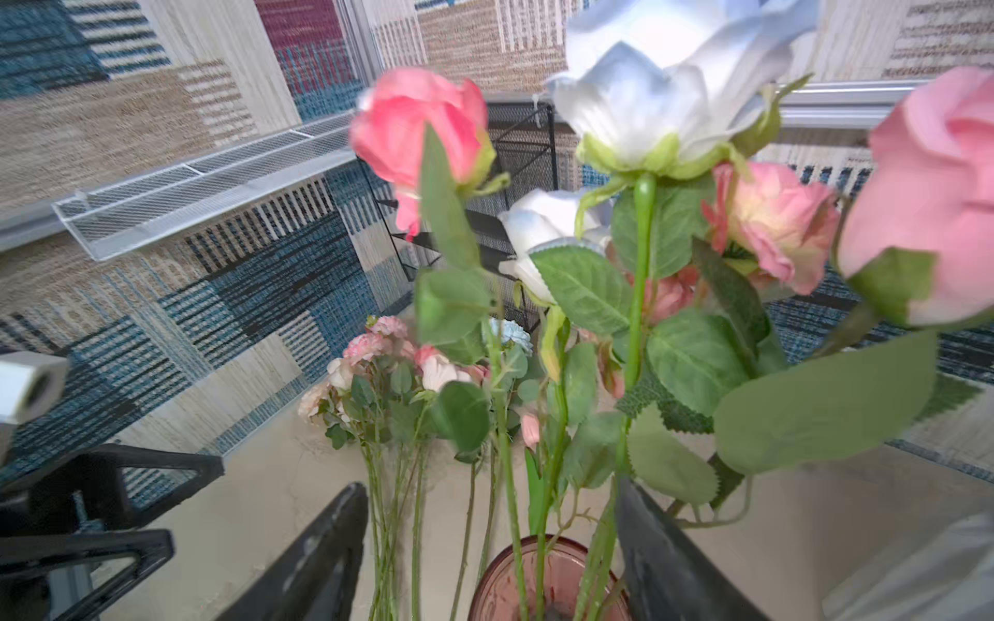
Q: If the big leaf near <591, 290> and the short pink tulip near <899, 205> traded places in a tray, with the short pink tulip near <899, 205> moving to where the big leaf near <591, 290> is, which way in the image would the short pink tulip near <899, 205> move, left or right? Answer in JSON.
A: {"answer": "left"}
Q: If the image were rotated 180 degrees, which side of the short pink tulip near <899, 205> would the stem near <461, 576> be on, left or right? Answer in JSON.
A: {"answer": "right"}
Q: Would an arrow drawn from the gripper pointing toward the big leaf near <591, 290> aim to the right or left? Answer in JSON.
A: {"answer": "right"}
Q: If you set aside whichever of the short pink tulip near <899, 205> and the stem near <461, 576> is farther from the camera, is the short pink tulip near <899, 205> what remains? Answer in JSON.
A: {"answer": "yes"}
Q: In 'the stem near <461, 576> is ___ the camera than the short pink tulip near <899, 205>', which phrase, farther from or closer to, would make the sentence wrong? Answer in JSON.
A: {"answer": "closer to"}
